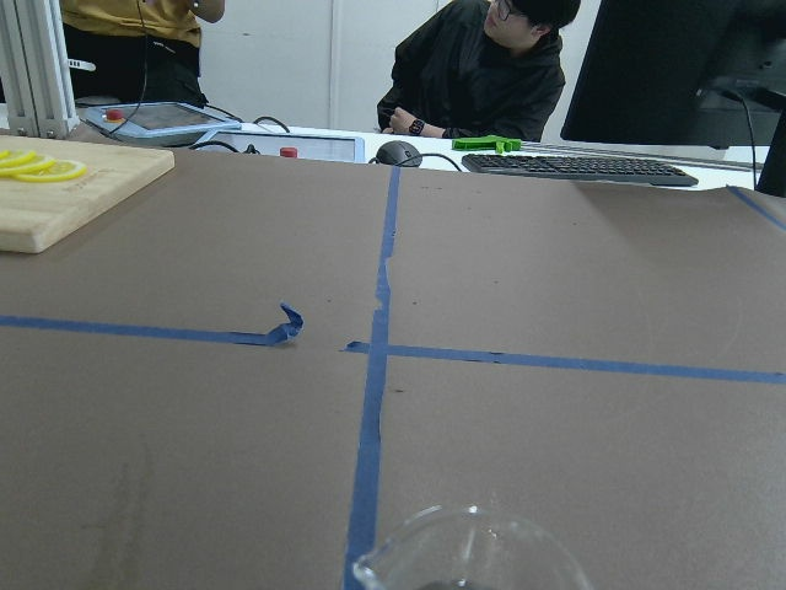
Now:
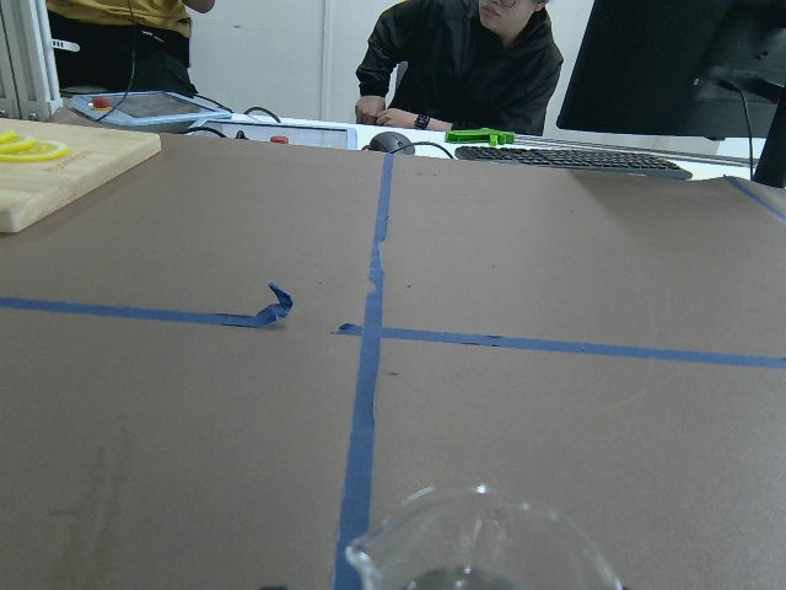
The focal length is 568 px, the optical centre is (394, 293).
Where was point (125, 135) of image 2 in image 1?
[140, 153]
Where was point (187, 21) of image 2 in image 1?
[197, 31]
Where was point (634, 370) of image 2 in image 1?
[630, 386]
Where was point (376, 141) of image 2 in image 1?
[383, 151]
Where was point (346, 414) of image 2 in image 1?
[354, 431]
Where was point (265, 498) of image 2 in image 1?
[279, 512]
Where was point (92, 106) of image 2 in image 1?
[106, 118]
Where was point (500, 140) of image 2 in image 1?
[506, 148]
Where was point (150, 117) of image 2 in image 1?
[162, 128]
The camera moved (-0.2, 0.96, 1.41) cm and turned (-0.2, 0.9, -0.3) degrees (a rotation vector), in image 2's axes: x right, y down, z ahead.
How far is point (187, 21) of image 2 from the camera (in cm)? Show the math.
Match in image 1: (197, 31)
Lens distortion: small
Corrected for the turn = (197, 31) rotated by (0.2, -0.9, 0.3) degrees = (188, 26)
Shift in y = 26 - 21 = 5 px, too small to triangulate
Depth by eye ≈ 166.3 cm
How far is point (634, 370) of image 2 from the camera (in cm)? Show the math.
Match in image 1: (630, 386)
Lens distortion: small
Corrected for the turn = (630, 386) rotated by (0.2, -0.9, 0.3) degrees = (619, 385)
Shift in x = 619 - 634 = -15 px
Pixels from centre = 619 - 394 = 225 px
Depth = (focal length · move right - pixels from centre · move ahead) / shift = (568 · (-0.2) - 225 · 1.41) / (-15) = (-113.6 - 317.25) / (-15) = -430.85 / (-15) = 28.7 cm
